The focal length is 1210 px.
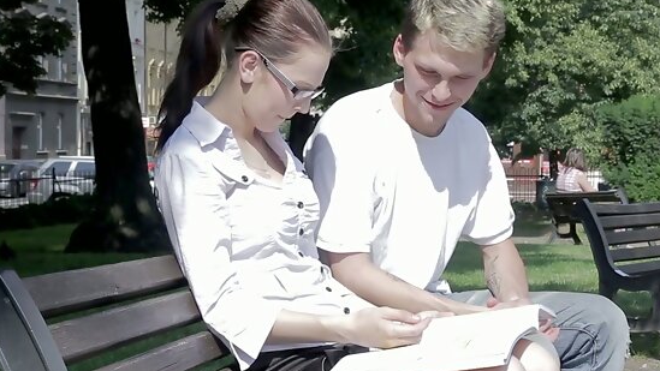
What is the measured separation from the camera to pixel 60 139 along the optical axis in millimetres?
58383

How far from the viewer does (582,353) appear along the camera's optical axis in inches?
131

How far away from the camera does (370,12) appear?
12942 mm

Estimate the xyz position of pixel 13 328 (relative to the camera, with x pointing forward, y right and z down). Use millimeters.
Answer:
(2178, -572, 259)

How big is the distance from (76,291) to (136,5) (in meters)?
57.2

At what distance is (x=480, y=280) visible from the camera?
1093 cm

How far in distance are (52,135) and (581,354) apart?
183 ft

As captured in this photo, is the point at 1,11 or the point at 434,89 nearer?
the point at 434,89

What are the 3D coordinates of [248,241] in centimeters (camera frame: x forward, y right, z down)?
(293, -20, 14)

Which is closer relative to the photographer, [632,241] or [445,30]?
[445,30]

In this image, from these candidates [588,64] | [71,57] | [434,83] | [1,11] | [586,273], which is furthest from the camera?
[71,57]

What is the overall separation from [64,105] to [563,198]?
1678 inches

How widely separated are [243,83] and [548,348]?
39.3 inches

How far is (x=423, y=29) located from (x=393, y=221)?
56cm

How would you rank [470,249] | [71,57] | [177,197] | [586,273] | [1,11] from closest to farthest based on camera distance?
[177,197], [586,273], [470,249], [1,11], [71,57]

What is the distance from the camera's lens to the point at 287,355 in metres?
2.91

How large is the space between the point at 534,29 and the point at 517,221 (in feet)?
16.7

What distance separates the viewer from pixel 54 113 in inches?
2251

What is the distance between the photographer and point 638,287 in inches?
260

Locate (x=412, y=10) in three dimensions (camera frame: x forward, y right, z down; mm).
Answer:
(3391, 233, -492)

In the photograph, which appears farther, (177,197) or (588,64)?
(588,64)

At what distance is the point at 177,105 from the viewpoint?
311 centimetres

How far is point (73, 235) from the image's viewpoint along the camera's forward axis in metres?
16.6
